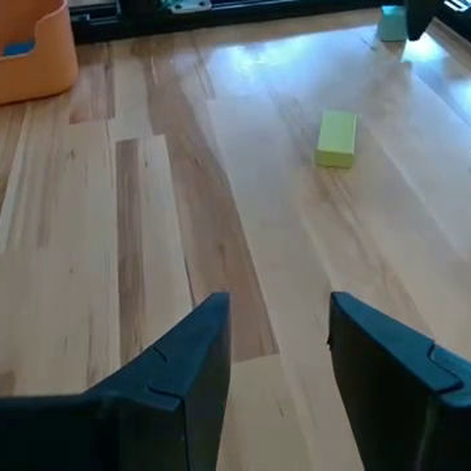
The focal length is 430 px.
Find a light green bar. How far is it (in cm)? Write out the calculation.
Location: (336, 138)
Opposite edges: (319, 138), (353, 140)
Size in pixels = √((353 − 319)² + (140 − 138)²) = 34 px
True size ≈ 2.7 cm
Depth = focal length × true size ÷ size in pixels = 430 × 2.7 ÷ 34 = 34.1 cm
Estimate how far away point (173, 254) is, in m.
0.287
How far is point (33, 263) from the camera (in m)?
0.285
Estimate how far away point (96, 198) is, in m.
0.327
